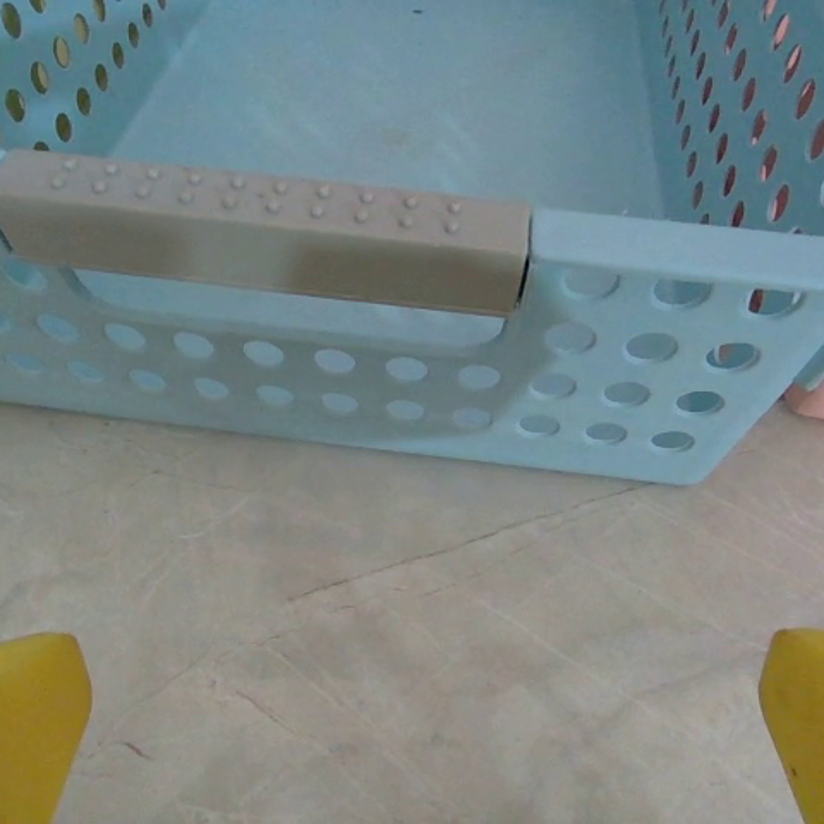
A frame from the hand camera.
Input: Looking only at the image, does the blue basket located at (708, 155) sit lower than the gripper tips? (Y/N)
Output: N
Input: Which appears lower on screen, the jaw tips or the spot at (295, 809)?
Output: the spot at (295, 809)
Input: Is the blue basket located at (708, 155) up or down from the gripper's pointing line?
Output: up
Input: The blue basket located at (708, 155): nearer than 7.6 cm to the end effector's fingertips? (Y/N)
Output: N
